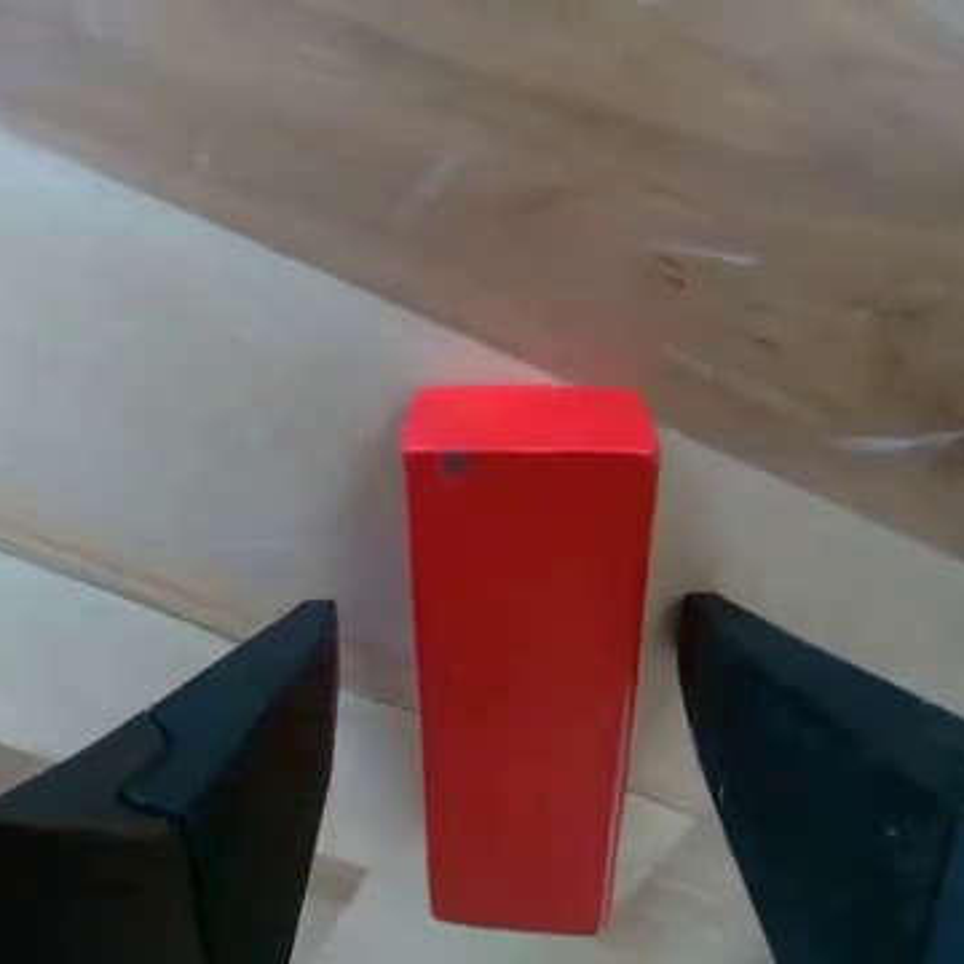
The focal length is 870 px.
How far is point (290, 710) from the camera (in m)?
0.081
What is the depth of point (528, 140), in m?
0.076
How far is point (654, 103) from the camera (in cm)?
7.4
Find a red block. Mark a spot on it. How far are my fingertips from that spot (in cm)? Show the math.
Where the fingertips would meet: at (523, 630), depth ~ 10.9 cm
Red block: at (534, 668), depth ~ 9.1 cm
Forward = object depth - fingertip depth = 9.1 - 10.9 = -1.8 cm
Right of the fingertips ~ -0.1 cm
Down from the fingertips ~ 0.1 cm
Straight-line distance = sqrt(forward**2 + right**2 + down**2) = sqrt((-1.8)**2 + (-0.1)**2 + 0.1**2) = 1.8 cm
